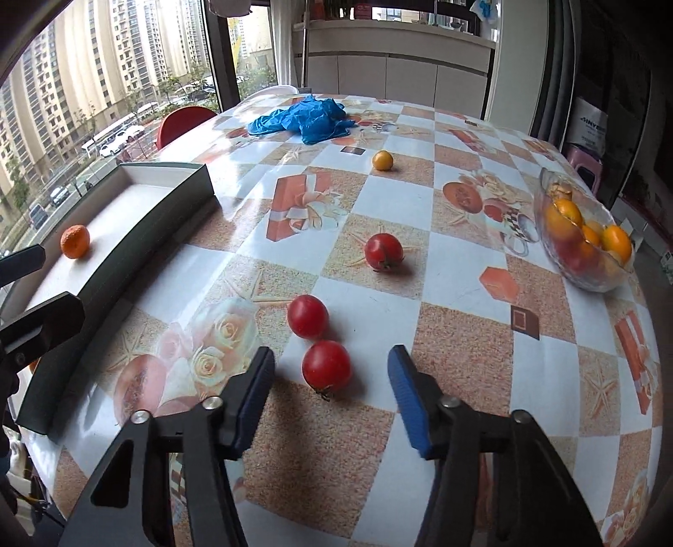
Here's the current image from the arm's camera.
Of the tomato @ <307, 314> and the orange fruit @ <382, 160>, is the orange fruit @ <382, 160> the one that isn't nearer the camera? yes
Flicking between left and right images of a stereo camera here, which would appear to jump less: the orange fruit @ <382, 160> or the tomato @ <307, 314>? the orange fruit
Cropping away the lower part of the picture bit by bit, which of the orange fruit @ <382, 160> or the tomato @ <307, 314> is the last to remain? the orange fruit
